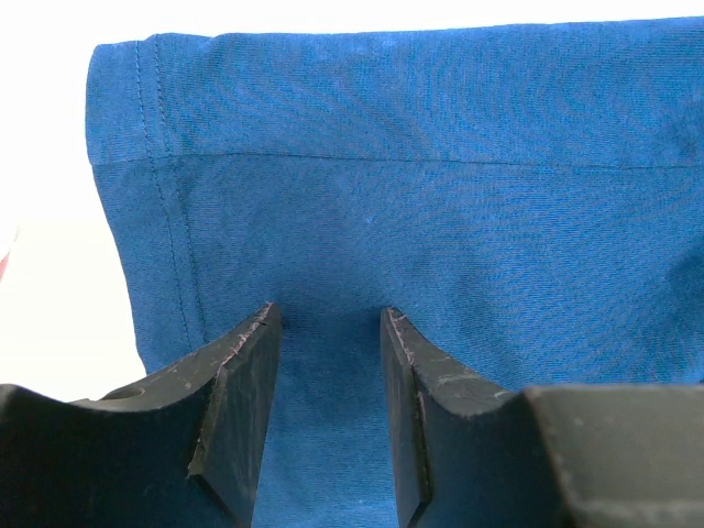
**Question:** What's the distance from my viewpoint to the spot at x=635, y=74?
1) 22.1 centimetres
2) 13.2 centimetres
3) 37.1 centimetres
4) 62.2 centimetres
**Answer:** 2

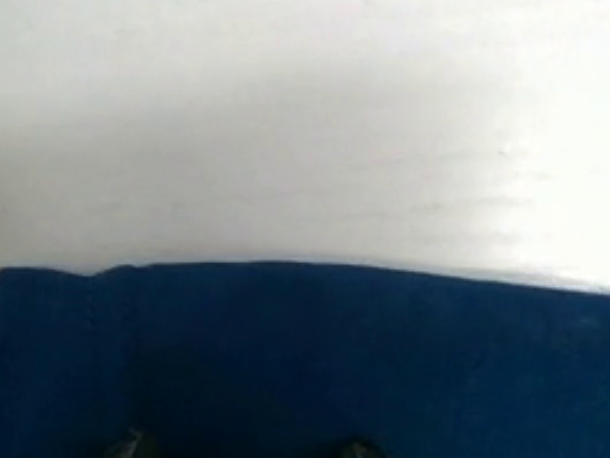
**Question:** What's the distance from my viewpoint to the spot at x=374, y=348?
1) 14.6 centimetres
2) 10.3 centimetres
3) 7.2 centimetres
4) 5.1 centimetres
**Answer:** 1

